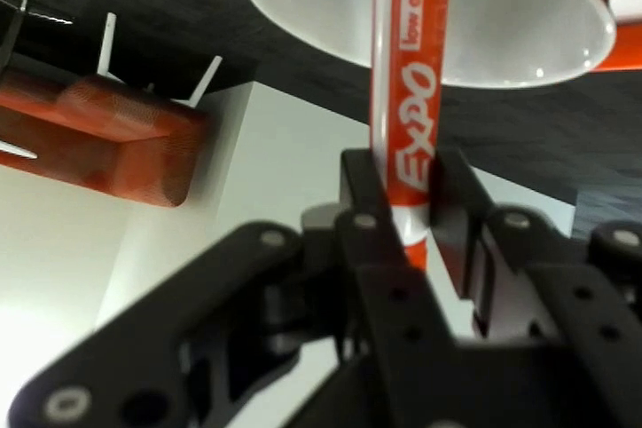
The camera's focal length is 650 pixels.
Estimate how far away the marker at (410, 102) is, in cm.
16.2
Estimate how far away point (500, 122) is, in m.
3.920
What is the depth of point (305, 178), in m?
4.644
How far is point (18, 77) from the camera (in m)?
5.035
